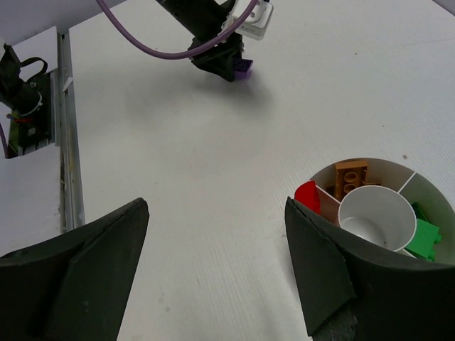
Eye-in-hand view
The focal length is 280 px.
Approach-axis distance from fingertips to the round white divided bowl seen at x=373, y=212, please.
[1] 2.4 centimeters
[2] 4.1 centimeters
[3] 1.4 centimeters
[4] 7.1 centimeters
4

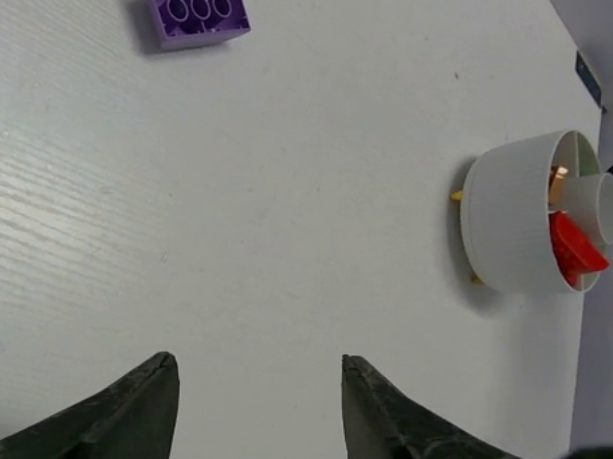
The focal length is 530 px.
Approach-axis distance from fingertips to the purple lego seen at x=196, y=12, please.
[1] 24.3 centimeters
[2] 46.4 centimeters
1

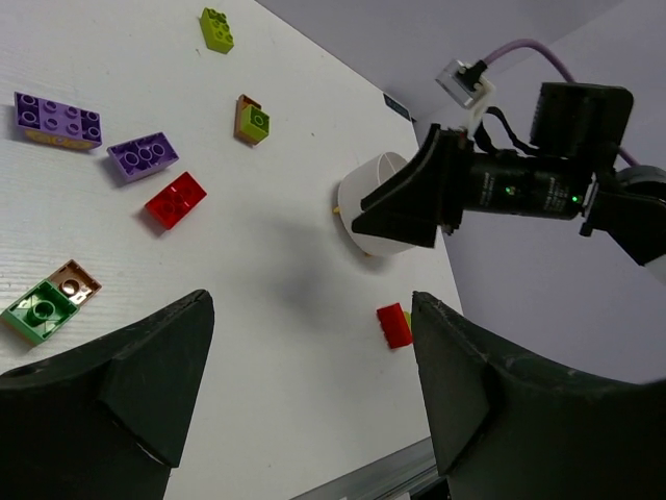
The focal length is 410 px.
Approach-axis distance from fingertips to the red lego seen at x=174, y=202, please.
[1] 41.0 centimeters
[2] 20.7 centimeters
2

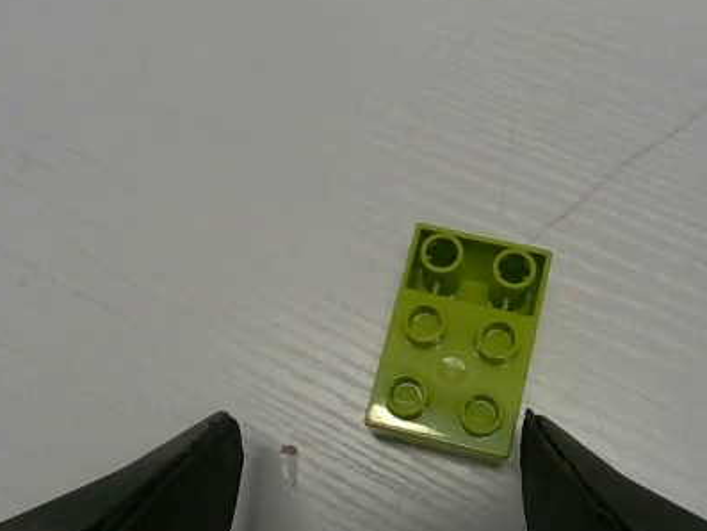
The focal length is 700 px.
Approach-axis distance from fingertips to the green lego seen at x=449, y=383, please.
[1] 0.9 centimeters
[2] 2.0 centimeters
1

